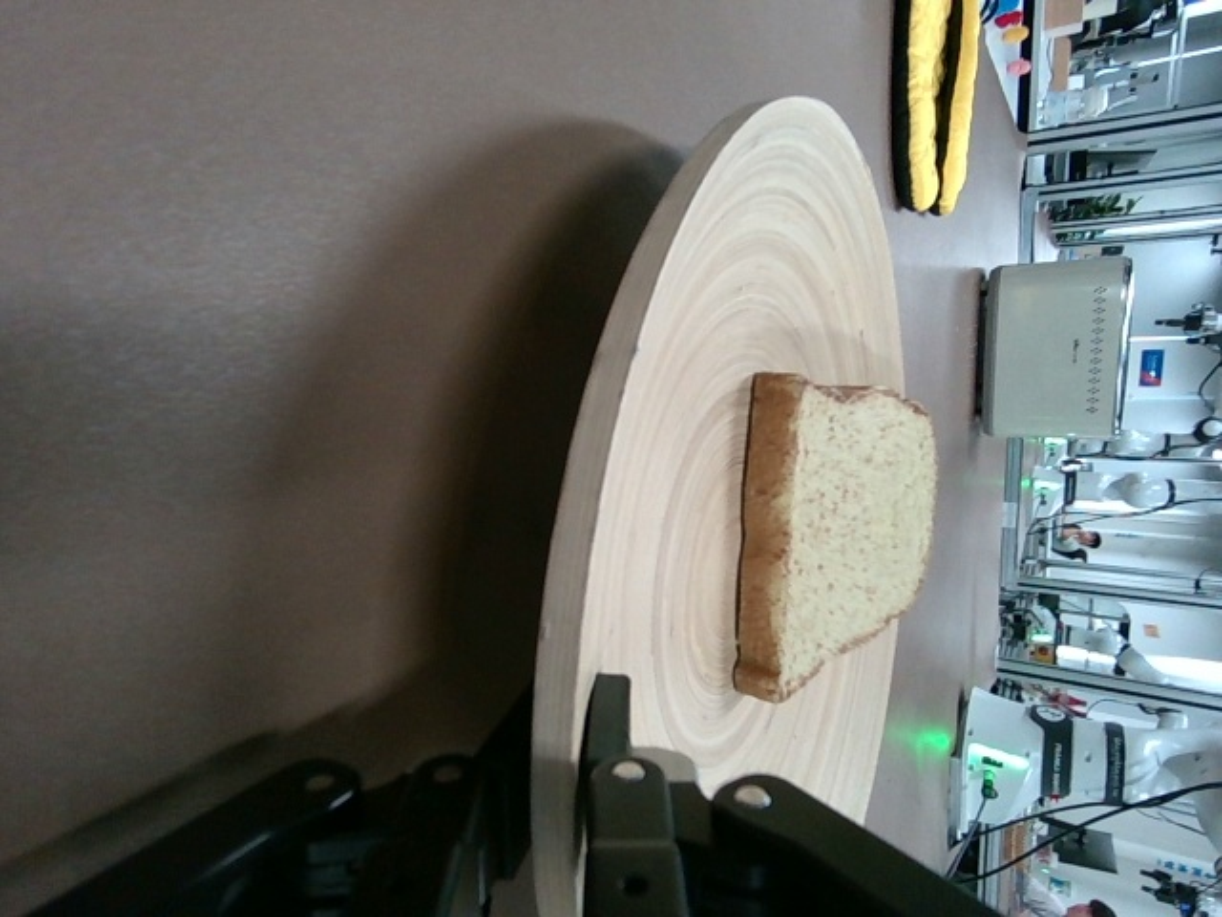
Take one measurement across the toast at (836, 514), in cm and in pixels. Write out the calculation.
Actual span ≈ 10.7 cm
Endpoints: (826, 662), (845, 385)
Span in pixels = sqrt((845 - 826)^2 + (662 - 385)^2) = 278 px
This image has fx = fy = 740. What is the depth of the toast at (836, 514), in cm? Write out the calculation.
Distance from the camera = focal length * actual span / span in pixels = 740 * 10.7 / 278 = 28.5 cm
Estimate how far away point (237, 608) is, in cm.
12.4
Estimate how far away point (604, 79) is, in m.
0.209
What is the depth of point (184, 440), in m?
0.114
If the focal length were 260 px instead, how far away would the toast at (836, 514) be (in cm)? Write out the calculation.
Distance from the camera = focal length * actual span / span in pixels = 260 * 10.7 / 278 = 10.0 cm
